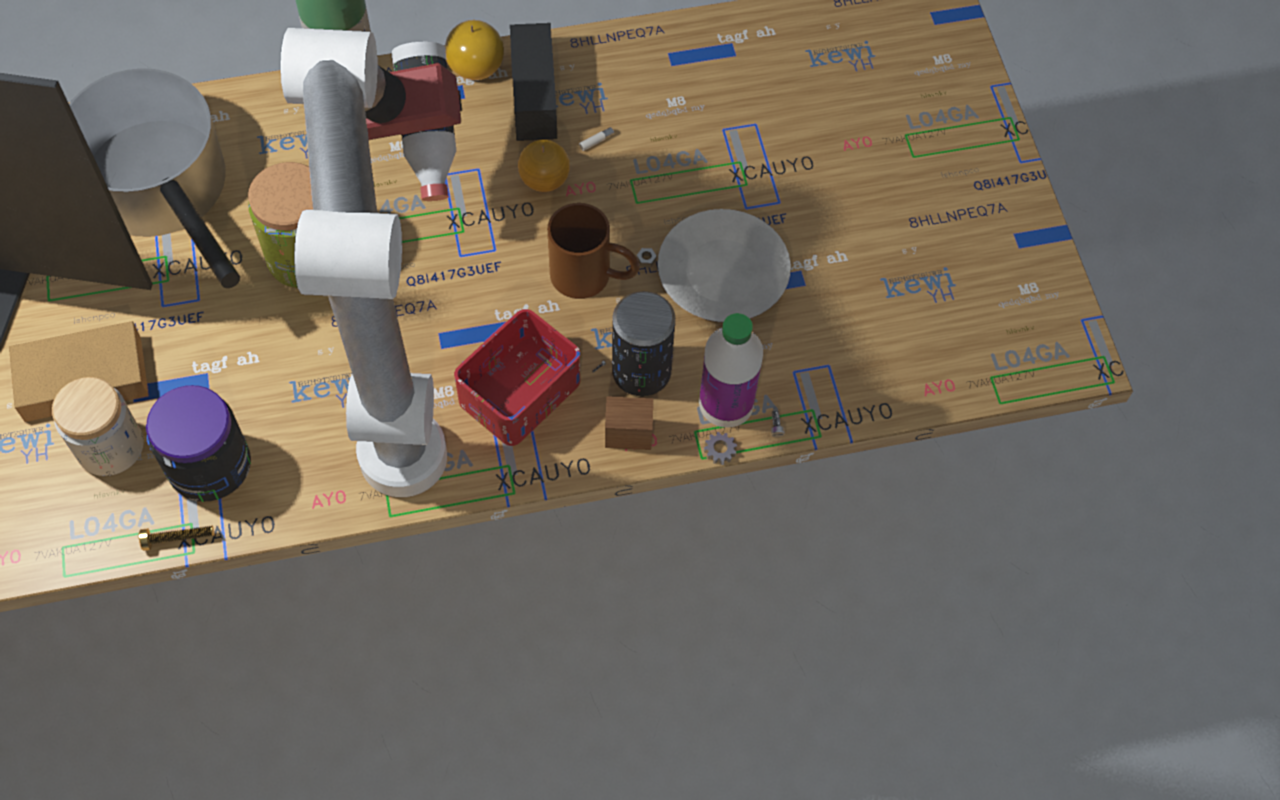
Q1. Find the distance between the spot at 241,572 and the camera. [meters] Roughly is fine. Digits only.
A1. 2.4

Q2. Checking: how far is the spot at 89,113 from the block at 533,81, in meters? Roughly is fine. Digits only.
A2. 0.5

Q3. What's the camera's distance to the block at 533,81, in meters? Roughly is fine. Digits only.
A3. 1.9

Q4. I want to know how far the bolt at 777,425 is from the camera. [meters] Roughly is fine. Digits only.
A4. 1.8

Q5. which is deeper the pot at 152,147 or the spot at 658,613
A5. spot at 658,613

